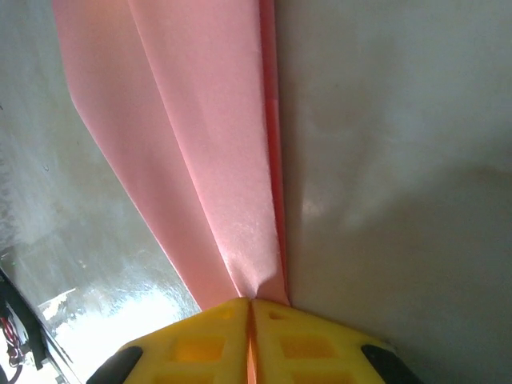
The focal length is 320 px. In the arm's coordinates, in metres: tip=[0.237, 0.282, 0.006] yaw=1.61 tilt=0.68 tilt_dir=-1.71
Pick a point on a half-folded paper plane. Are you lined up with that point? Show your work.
Half-folded paper plane: pixel (217, 160)
Spot straight below the gripper: (258, 314)
Offset right in the picture ~ -0.010 m
Offset up in the picture ~ 0.045 m
Picture right, in the arm's axes = (cos(yaw), sin(yaw)) = (cos(1.61), sin(1.61)) = (-0.039, 0.999)
Picture up, in the arm's axes = (-sin(yaw), cos(yaw)) = (-0.999, -0.039)
Move = offset right * picture right + offset up * picture up = -0.010 * (-0.039, 0.999) + 0.045 * (-0.999, -0.039) = (-0.045, -0.012) m
New position = tip + move = (0.237, 0.282) + (-0.045, -0.012) = (0.192, 0.270) m
Length of the move = sqrt((-0.045)**2 + (-0.012)**2) = 0.047 m
Lined up (within 0.02 m)? 0.047 >= 0.02, so no
